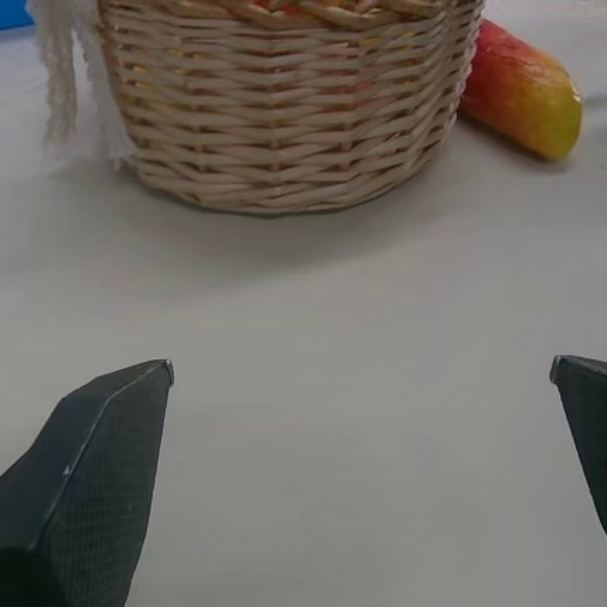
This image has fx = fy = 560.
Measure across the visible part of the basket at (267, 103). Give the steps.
True span ≈ 15.9 cm
Endpoints: (118, 103), (457, 103)
Apparent span = 457 - 118 = 339 px
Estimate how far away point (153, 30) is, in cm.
21.5
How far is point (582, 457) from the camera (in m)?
0.092
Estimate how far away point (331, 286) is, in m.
0.238
